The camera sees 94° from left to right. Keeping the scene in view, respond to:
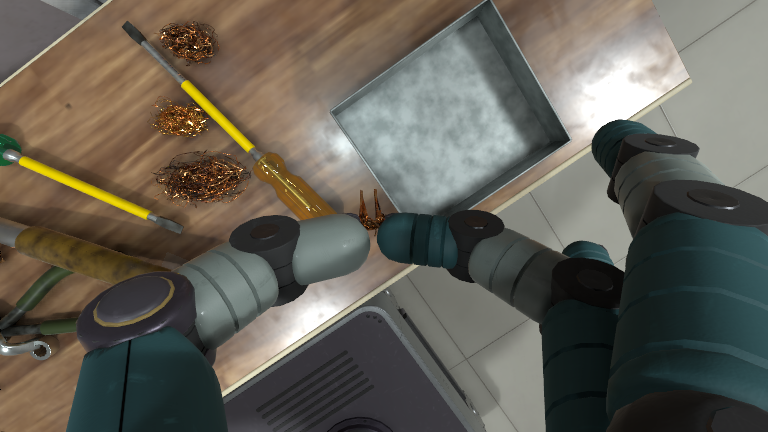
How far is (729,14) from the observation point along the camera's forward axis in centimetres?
102.8

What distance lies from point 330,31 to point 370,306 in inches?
25.50

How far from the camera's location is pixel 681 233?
0.088 metres

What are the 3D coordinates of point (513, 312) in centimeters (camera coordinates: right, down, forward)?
(41.6, 31.0, 115.3)

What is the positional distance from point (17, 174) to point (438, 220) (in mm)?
381

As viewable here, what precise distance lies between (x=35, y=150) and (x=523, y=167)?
425mm

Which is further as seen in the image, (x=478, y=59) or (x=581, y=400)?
(x=478, y=59)

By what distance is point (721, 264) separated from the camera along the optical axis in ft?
0.246

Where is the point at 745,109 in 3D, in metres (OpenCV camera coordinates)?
(1.081, -0.318, 1.074)

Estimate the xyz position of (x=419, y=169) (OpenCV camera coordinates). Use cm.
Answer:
(3.2, -4.2, 32.7)

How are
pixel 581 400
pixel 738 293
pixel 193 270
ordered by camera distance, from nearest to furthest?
pixel 738 293, pixel 581 400, pixel 193 270

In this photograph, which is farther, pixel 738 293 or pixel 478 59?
pixel 478 59

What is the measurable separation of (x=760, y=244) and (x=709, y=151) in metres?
1.367

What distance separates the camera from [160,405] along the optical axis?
0.292 ft

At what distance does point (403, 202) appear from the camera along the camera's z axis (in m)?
0.332

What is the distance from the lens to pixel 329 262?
0.532 ft

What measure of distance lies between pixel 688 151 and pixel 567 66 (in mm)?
218

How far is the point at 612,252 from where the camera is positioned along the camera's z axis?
113.2cm

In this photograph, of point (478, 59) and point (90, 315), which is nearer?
point (90, 315)

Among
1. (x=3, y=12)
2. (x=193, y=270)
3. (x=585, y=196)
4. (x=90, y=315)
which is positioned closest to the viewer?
(x=90, y=315)

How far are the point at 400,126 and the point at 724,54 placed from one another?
1.277m

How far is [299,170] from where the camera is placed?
1.068ft

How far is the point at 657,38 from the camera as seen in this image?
318mm
